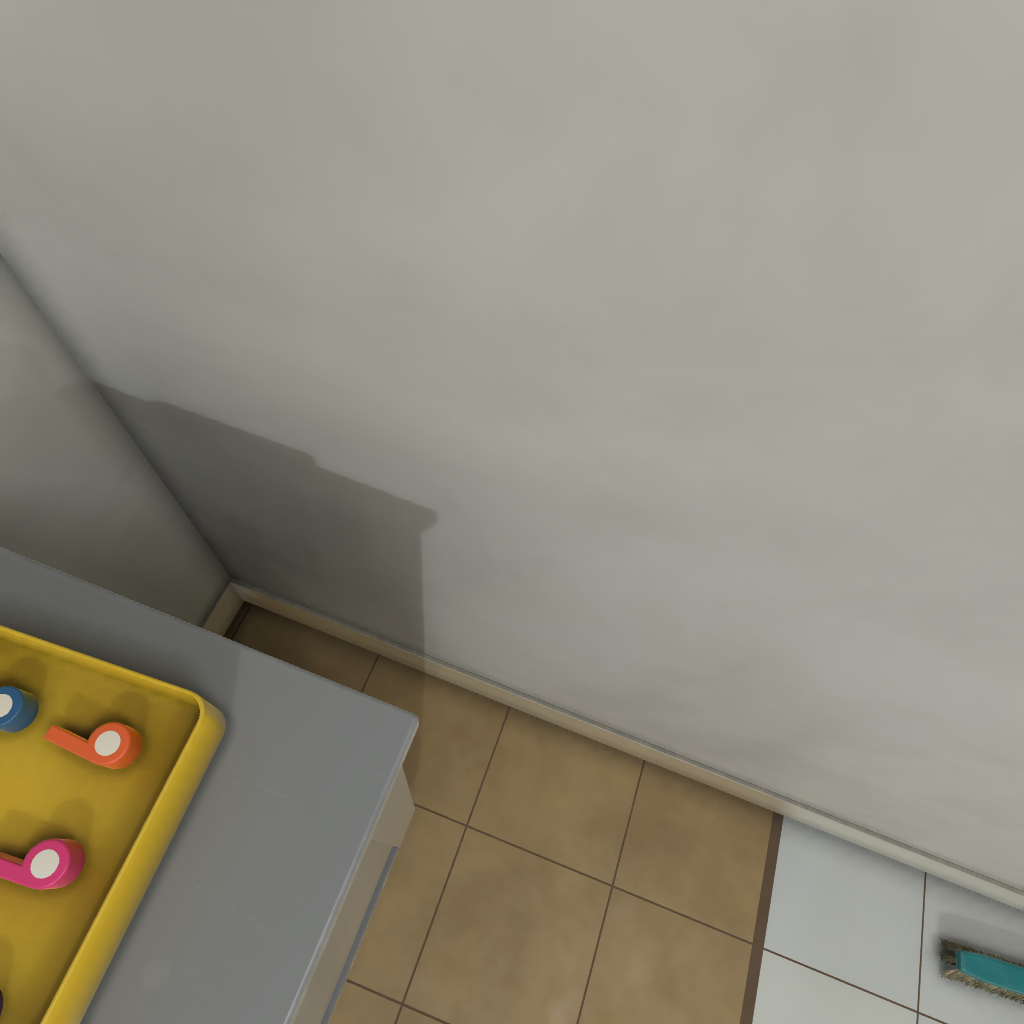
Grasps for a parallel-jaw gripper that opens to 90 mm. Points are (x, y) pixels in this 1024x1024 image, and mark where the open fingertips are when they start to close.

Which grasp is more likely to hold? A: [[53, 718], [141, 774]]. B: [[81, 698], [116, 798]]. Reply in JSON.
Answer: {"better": "A", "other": "blocked"}

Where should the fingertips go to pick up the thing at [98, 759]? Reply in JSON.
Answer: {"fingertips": [[35, 739], [159, 756]]}

